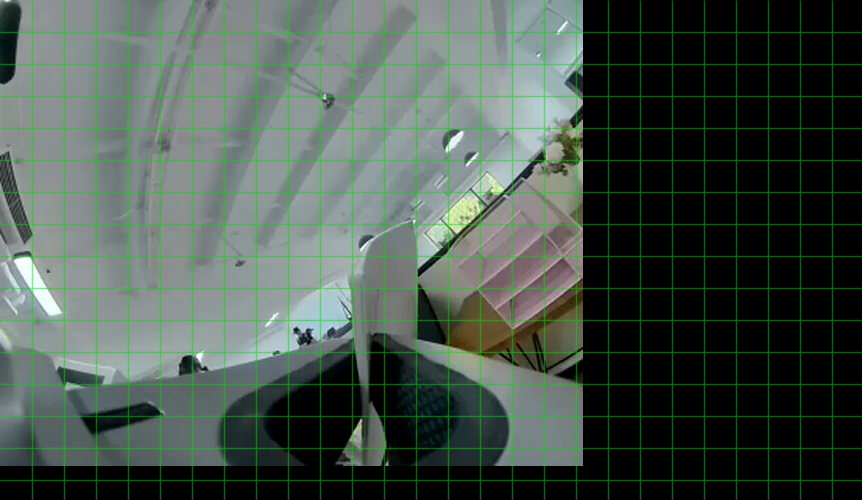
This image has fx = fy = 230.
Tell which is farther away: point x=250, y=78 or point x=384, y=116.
point x=384, y=116
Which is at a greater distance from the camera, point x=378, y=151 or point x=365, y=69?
point x=378, y=151
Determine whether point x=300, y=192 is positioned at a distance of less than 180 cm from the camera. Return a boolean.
false
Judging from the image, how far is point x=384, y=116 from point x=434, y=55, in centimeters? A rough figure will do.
142 cm
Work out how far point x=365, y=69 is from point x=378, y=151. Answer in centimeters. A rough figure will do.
173 cm
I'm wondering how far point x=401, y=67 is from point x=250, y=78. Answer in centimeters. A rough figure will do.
243 cm
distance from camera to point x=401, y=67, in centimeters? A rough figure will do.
297 cm
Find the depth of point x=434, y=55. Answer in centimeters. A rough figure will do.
284 cm
